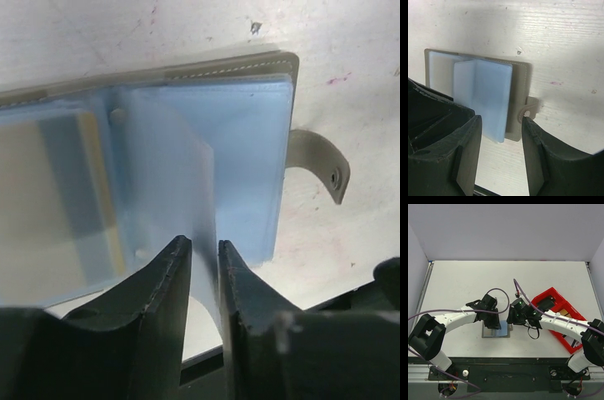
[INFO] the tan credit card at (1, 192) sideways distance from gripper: left: 8 centimetres
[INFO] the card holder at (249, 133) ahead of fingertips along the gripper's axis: 3 centimetres
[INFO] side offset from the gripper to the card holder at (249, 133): right: 2 centimetres
